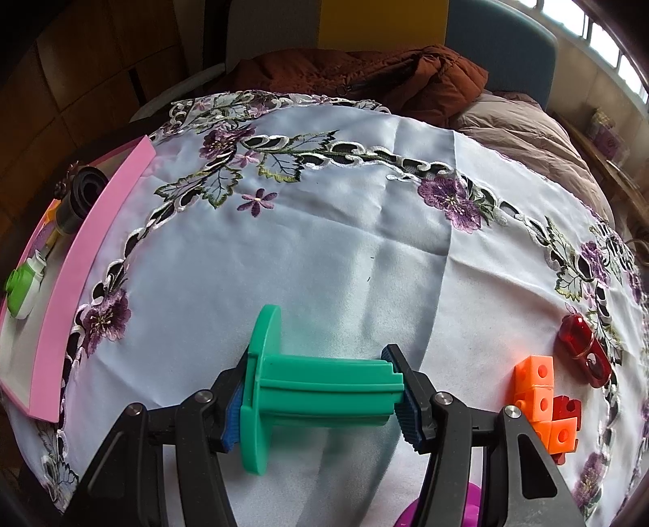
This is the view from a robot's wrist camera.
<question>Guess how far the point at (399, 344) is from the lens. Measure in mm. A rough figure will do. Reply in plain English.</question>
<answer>The depth is 118 millimeters.</answer>
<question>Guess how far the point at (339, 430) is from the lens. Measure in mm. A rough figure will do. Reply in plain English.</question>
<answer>The depth is 98 millimeters.</answer>
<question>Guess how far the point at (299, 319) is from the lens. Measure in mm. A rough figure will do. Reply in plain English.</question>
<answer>The depth is 124 millimeters.</answer>
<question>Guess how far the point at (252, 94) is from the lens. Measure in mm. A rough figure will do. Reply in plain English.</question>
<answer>The depth is 248 millimeters.</answer>
